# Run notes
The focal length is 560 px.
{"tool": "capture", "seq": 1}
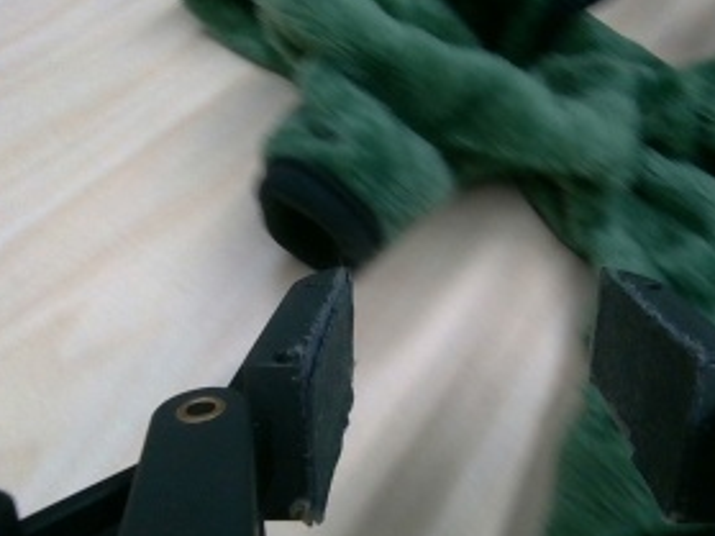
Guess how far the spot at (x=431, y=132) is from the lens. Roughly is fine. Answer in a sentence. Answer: The spot at (x=431, y=132) appears at a camera distance of 0.15m.
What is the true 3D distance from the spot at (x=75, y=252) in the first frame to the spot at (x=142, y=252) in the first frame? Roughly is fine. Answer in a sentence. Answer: The actual distance between the spot at (x=75, y=252) in the first frame and the spot at (x=142, y=252) in the first frame is close to 0.02m.
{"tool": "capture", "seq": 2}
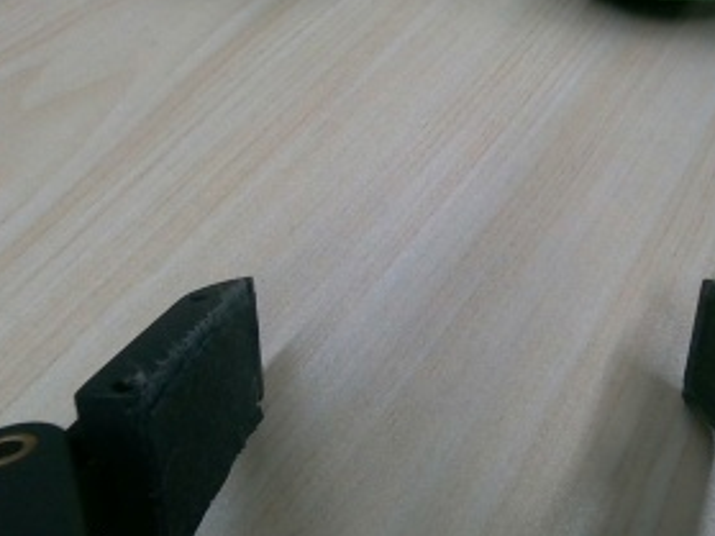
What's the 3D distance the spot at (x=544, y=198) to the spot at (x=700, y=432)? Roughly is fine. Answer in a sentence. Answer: The spot at (x=700, y=432) lies at a distance from the spot at (x=544, y=198) of about 0.06m.
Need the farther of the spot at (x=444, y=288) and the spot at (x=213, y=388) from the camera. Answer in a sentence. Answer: Between the spot at (x=444, y=288) and the spot at (x=213, y=388), the one lying at greater depth is the spot at (x=444, y=288).
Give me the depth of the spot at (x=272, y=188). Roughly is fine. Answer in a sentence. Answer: The estimated depth of the spot at (x=272, y=188) from the camera is 0.13m.
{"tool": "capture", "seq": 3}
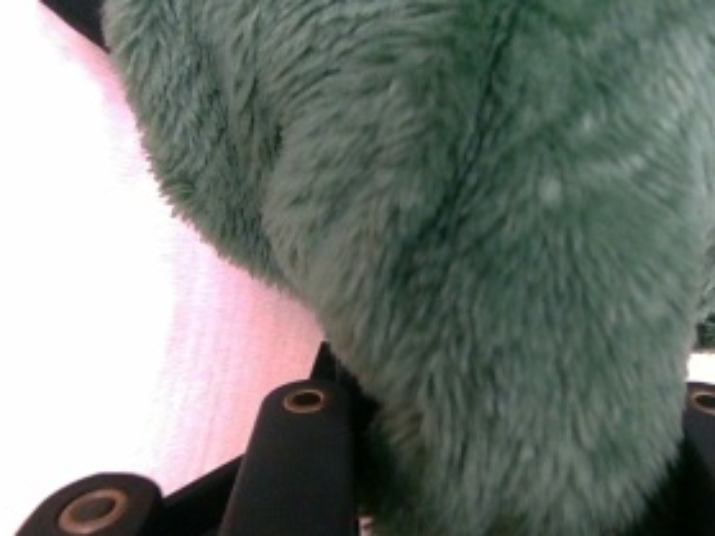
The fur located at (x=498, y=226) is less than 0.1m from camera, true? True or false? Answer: true
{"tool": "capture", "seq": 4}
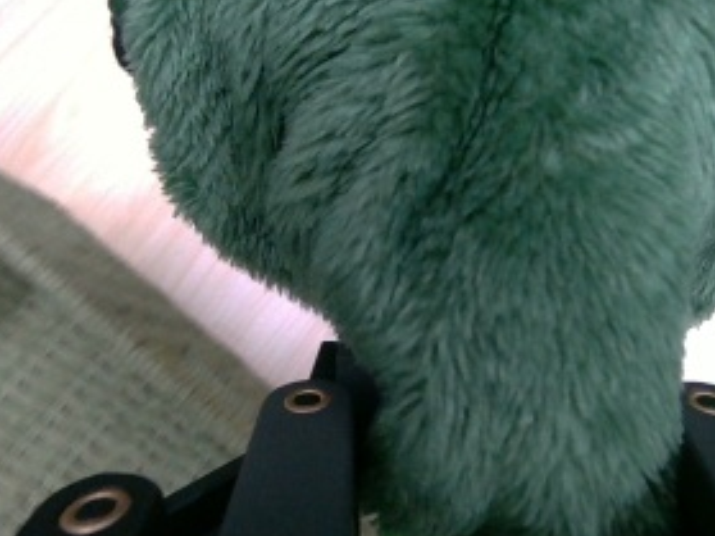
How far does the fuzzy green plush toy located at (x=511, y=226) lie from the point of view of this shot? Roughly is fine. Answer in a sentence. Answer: From the look of it, the fuzzy green plush toy located at (x=511, y=226) is 0.06m from the camera.
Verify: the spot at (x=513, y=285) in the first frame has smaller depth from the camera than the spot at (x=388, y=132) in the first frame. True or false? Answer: false
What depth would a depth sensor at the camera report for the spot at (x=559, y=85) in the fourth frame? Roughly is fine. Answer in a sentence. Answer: The estimated depth of the spot at (x=559, y=85) in the fourth frame from the camera is 0.06m.
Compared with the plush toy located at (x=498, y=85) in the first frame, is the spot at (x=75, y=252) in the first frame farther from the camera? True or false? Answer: true
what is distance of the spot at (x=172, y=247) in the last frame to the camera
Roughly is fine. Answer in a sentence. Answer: The depth of the spot at (x=172, y=247) in the last frame is 0.33m.
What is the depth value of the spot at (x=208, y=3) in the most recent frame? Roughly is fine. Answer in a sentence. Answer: Along the camera's viewing axis, the spot at (x=208, y=3) in the most recent frame is 0.07m out.
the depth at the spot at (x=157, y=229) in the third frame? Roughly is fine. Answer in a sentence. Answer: The camera's distance to the spot at (x=157, y=229) in the third frame comes out to 0.12m.
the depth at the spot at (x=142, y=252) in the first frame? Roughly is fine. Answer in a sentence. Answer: The range from the camera to the spot at (x=142, y=252) in the first frame is 0.18m.
